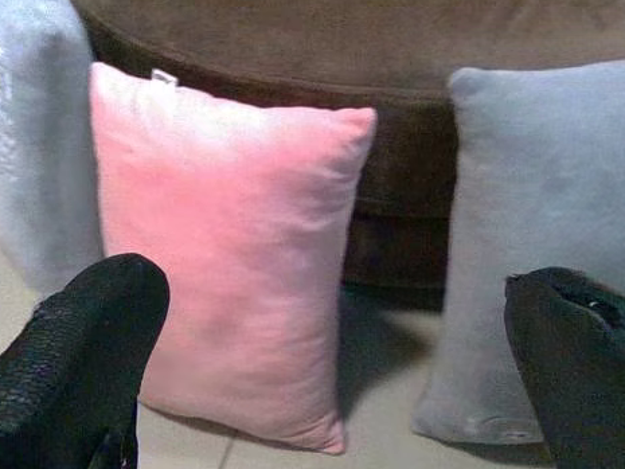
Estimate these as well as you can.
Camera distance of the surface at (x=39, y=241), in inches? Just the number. 24.8
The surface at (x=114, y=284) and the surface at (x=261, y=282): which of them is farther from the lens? surface at (x=261, y=282)
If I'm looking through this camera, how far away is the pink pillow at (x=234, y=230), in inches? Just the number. 17.7
